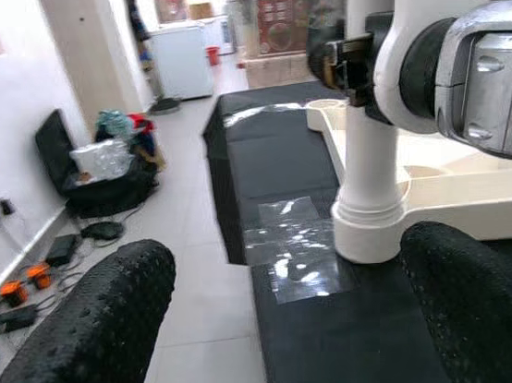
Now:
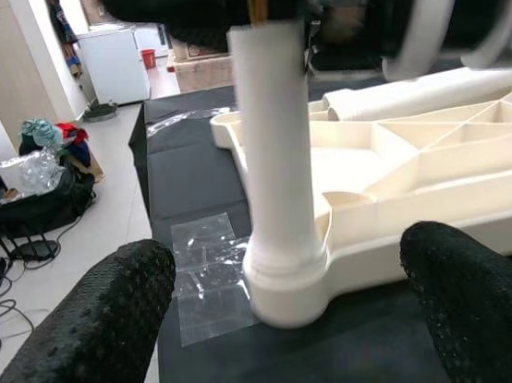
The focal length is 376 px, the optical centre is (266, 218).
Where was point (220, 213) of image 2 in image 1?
[303, 196]
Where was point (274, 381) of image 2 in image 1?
[365, 338]
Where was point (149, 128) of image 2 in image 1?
[226, 119]
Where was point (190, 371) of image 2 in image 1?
[288, 323]
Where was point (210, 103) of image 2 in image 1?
[285, 98]
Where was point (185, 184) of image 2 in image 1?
[266, 169]
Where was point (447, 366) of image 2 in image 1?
on the gripper
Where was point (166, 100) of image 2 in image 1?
[240, 94]
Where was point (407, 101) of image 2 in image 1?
hidden
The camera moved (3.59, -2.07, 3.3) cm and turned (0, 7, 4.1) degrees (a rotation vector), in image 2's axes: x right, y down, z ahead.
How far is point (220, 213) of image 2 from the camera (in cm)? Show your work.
Match in image 1: (303, 196)
Lens distortion: small
Without the rotation = (303, 196) rotated by (0, -7, -4.1) degrees = (255, 195)
Shift in x = 255 − 220 = 35 px
Pixels from centre = 255 − 266 = -11 px
Depth = (focal length × move right − pixels from centre × move ahead) ÷ shift = (376 × 3.59 − (-11) × 3.3) ÷ 35 = (1349.84 − (-36.3)) ÷ 35 = 1386.14 ÷ 35 = 39.6 cm
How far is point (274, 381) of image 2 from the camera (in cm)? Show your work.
Match in image 1: (365, 338)
Lens distortion: small
Without the rotation = (365, 338) rotated by (0, -7, -4.1) degrees = (325, 329)
Shift in y = 329 − 381 = -52 px
Pixels from centre = 329 − 218 = 111 px
Depth = (focal length × move down − pixels from centre × move ahead) ÷ shift = (376 × (-2.07) − 111 × 3.3) ÷ (-52) = (-778.32 − 366.3) ÷ (-52) = -1144.62 ÷ (-52) = 22.0 cm
